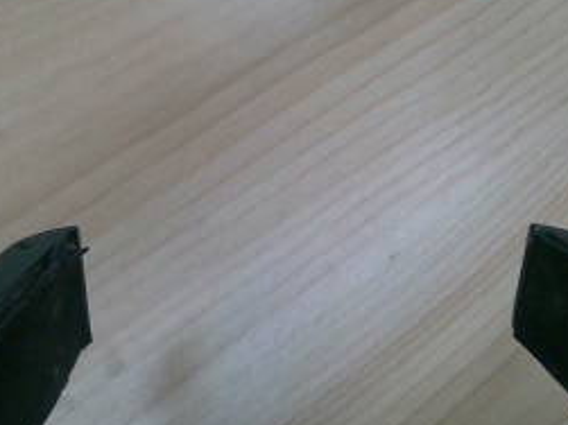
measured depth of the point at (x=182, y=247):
148 mm
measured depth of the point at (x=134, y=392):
131 mm
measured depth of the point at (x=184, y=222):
152 mm
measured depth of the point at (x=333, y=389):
132 mm
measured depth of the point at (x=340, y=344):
137 mm
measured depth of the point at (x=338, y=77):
175 mm
